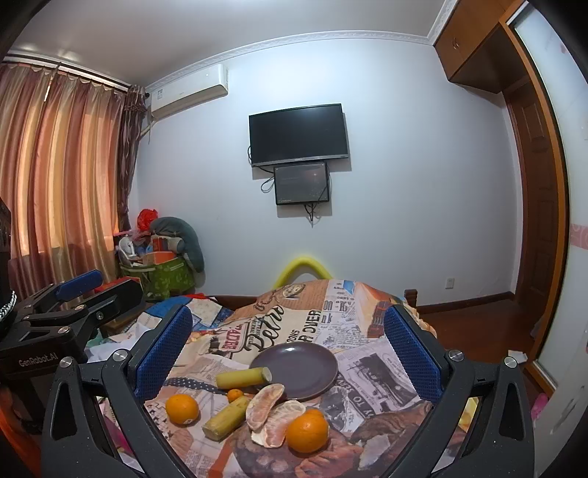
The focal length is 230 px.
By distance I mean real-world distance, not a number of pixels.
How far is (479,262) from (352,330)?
172.6 centimetres

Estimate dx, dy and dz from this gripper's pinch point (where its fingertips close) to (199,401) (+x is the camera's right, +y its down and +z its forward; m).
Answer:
(-0.172, 0.268, 0.211)

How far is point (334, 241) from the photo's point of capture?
66.72 inches

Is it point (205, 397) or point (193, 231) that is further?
point (193, 231)

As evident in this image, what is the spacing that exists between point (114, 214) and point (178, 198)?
26.70 inches

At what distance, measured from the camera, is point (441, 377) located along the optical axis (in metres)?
0.06

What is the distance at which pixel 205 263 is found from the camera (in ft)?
6.36

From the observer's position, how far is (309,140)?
1.53 metres

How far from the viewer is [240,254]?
6.097 ft

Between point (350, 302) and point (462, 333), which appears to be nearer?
point (350, 302)

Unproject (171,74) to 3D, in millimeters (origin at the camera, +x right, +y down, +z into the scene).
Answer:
(-1232, -1797, 1677)

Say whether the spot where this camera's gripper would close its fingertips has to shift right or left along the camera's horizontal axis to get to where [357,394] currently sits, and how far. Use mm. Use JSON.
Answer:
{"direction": "right", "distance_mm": 132}

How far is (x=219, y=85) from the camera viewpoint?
152.6 cm

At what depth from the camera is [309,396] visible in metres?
0.36

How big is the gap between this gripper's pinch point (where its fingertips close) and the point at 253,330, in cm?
57.4

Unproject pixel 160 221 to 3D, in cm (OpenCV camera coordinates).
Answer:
(-111.1, -20.2, 177.3)

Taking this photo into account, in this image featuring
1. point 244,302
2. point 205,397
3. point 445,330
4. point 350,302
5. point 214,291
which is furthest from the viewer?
point 214,291

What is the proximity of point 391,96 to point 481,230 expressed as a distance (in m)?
1.35

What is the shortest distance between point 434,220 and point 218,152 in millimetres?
1850

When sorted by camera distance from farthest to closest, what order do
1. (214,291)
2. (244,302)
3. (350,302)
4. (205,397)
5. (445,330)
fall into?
(214,291) > (445,330) > (244,302) > (350,302) > (205,397)

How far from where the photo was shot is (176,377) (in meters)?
0.41

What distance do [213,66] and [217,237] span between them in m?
1.57

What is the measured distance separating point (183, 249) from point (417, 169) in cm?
199.3

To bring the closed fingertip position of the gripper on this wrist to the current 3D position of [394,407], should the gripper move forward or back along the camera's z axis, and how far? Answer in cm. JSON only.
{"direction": "forward", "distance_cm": 17.9}

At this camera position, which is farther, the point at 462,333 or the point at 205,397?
the point at 462,333

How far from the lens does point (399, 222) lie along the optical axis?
1572mm

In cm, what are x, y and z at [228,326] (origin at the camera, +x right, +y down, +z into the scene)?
(-21.1, 29.7, 76.9)
